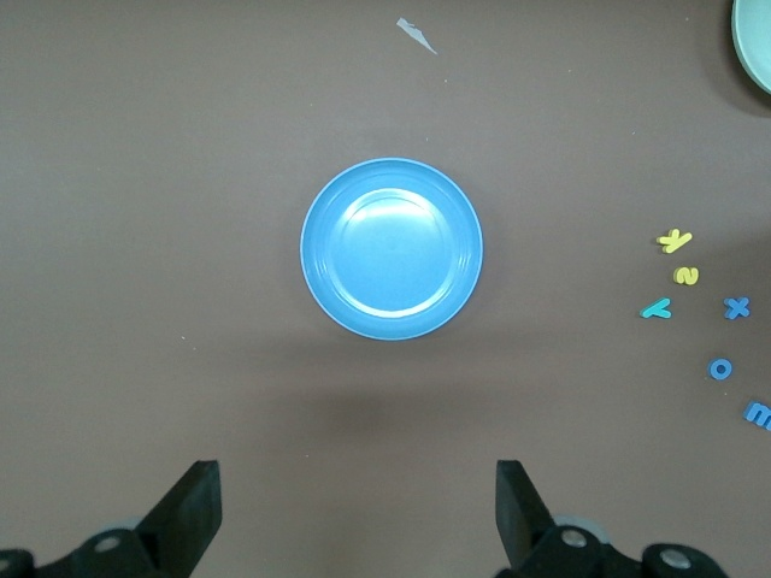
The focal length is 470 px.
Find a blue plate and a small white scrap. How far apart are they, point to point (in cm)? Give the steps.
Blue plate: at (392, 247), depth ~ 52.2 cm
Small white scrap: at (417, 36), depth ~ 50.2 cm
Offset in the image plane ~ 22.9 cm
Depth offset = 52.2 - 50.2 = 2.0 cm
Distance = sqrt(offset in the image plane**2 + depth offset**2) = sqrt(22.9**2 + 2.0**2) = 23.0 cm
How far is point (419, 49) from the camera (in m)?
0.50
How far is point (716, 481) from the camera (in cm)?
56.8
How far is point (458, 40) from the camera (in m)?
0.50
